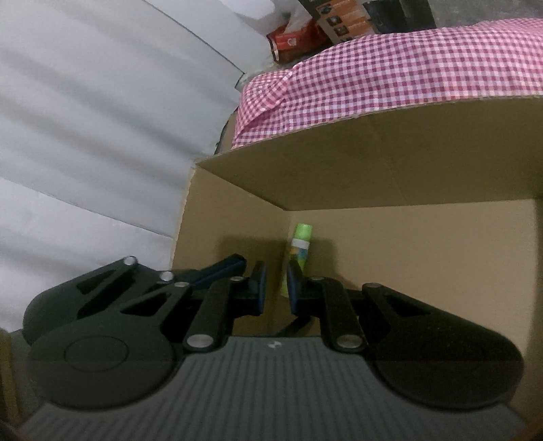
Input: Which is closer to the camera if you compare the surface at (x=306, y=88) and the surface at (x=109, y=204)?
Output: The surface at (x=306, y=88)
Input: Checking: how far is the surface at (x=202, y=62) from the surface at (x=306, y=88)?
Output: 1.038 m
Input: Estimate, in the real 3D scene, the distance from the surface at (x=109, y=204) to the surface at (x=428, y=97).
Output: 1.056 m
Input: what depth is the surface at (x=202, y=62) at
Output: 1.033 m
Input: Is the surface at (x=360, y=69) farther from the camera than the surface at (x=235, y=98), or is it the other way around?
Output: The surface at (x=235, y=98)
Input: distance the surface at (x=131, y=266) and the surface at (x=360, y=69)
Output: 0.272 m
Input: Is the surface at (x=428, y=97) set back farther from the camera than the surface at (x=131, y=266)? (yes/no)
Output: Yes
